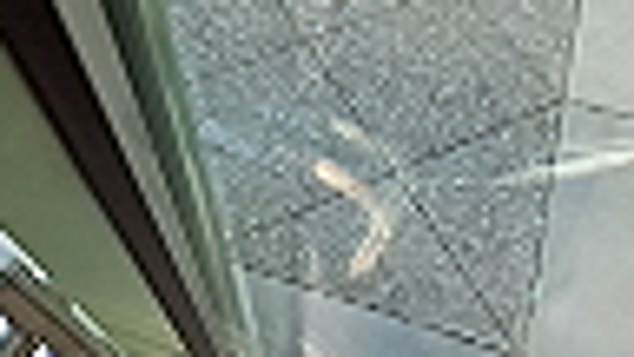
The camera is separated from pixel x=505, y=23 by 5 ft.
Relative to the camera, pixel x=406, y=36 sits at a depth of 5 ft.
Seen from the camera, pixel x=307, y=122 lies at a depth of 4 ft.
Pixel x=432, y=36 lies at roughly 5 ft from the camera.
